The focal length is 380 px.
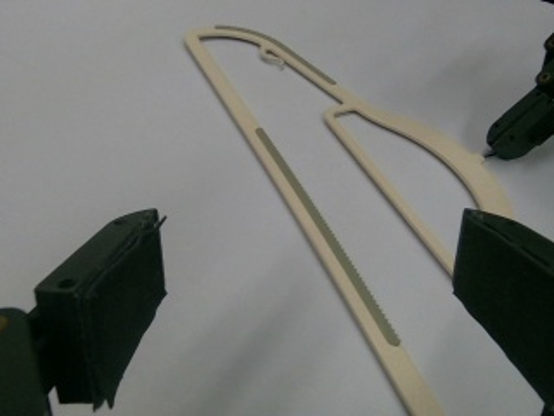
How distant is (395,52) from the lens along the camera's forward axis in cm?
31.7

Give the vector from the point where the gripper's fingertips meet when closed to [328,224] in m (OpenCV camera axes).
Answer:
(0.020, 0.001, 0.087)

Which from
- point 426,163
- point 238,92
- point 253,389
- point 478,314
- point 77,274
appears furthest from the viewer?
point 238,92

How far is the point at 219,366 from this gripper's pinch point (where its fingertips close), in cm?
7.6

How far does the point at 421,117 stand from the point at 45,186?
0.24 meters

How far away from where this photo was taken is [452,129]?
0.851 feet

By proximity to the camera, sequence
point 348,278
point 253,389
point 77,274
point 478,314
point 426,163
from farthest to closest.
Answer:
point 426,163 > point 348,278 > point 253,389 > point 478,314 > point 77,274

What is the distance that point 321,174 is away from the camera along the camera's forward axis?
0.22 metres

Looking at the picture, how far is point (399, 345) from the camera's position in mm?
163

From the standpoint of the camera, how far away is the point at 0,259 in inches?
6.88

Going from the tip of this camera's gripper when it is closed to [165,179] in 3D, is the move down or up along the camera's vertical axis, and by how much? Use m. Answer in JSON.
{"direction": "up", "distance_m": 0.024}

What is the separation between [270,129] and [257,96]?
37mm

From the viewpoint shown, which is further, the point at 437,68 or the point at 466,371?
the point at 437,68

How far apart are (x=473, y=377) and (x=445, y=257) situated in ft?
0.19

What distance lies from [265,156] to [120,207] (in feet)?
0.29

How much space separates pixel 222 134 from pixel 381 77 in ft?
0.46

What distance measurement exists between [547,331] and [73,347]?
0.283ft

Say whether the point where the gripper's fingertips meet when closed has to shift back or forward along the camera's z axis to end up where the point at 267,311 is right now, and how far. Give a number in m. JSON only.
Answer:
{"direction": "forward", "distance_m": 0.055}

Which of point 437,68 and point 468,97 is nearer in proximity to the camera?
point 468,97

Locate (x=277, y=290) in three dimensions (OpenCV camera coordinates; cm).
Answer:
(0.0, 3.8, 17.5)

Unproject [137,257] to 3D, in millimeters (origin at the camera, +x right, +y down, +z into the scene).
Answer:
(-30, 11, 81)

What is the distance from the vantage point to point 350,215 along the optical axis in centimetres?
20.6

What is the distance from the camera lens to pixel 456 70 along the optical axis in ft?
1.01

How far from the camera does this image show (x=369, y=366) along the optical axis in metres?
0.16

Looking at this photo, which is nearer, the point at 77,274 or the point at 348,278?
the point at 77,274

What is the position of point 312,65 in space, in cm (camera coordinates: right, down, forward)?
(2.8, -11.2, 29.4)

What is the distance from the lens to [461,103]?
279mm
